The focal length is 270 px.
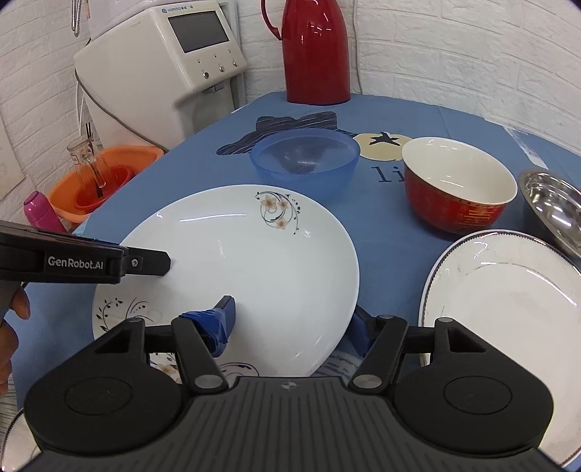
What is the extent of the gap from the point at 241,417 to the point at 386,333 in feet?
0.178

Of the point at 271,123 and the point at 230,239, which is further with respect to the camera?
the point at 271,123

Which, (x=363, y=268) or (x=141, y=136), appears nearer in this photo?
(x=363, y=268)

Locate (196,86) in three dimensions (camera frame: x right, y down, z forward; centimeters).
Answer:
(-18.8, -30.3, 46.3)

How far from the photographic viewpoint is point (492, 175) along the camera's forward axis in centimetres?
19.8

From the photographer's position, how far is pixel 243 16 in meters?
0.507

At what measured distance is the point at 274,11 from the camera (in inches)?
18.03

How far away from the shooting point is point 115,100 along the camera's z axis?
52.6 centimetres

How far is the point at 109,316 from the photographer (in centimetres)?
13.6

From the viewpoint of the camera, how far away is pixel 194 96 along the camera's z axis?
502mm

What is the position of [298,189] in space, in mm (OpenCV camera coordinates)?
(7, -40, 227)

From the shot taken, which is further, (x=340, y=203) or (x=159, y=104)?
(x=159, y=104)

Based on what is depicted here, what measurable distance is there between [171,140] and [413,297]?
601mm

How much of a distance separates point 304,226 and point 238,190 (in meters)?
0.058

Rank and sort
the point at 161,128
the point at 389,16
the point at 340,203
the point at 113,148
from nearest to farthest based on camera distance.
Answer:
1. the point at 340,203
2. the point at 389,16
3. the point at 161,128
4. the point at 113,148

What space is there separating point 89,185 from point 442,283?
0.750m

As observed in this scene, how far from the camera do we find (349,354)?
13.8 cm

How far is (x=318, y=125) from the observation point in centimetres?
40.7

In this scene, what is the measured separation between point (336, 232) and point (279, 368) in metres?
0.084

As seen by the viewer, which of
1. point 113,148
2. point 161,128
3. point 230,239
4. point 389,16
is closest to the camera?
point 230,239

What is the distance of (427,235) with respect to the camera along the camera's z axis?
0.212 m

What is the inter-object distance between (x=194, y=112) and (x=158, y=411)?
64.2cm

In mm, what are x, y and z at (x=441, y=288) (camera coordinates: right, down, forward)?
(93, 31, 146)
